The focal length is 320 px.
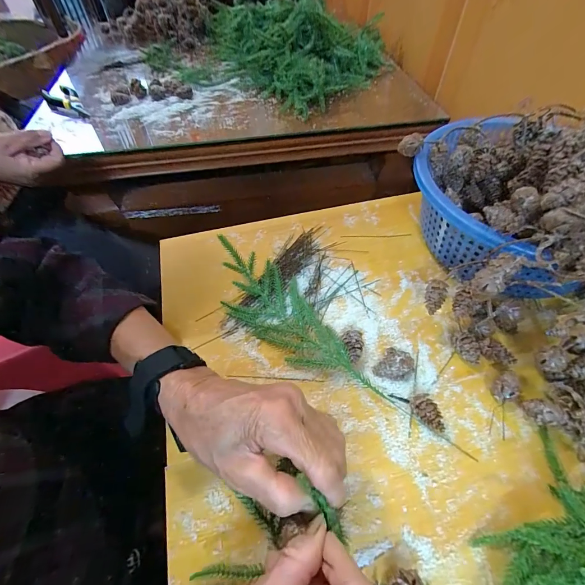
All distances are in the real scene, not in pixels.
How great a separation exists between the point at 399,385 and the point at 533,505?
137 millimetres

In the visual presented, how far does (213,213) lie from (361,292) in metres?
0.45

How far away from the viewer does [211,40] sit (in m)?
0.91

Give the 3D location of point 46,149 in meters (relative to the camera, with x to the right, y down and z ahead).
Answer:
(-0.351, -0.204, 0.460)

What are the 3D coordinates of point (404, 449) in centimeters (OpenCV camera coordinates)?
(10.2, 14.3, 29.4)

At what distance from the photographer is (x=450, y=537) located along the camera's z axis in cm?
25.5

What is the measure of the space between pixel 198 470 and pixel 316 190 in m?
0.61

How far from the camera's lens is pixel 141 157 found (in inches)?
22.37

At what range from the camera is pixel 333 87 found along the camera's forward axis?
0.63 m

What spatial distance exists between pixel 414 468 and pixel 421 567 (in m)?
0.07

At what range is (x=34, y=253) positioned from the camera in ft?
0.92

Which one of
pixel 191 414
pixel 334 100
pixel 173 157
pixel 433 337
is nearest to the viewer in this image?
pixel 191 414

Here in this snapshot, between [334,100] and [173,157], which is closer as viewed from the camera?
[173,157]

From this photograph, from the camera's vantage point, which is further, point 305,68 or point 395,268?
point 305,68

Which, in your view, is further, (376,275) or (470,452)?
(376,275)

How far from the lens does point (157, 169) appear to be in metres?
0.59

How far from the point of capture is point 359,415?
312 millimetres

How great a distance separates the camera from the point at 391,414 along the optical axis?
0.31 m

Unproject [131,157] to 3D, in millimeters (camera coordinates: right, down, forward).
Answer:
(-283, -237, 569)

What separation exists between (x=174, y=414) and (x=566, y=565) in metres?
0.28

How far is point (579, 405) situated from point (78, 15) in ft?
9.54

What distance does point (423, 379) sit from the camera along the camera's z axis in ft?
1.09

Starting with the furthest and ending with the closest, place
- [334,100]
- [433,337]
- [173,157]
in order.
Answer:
[334,100] → [173,157] → [433,337]
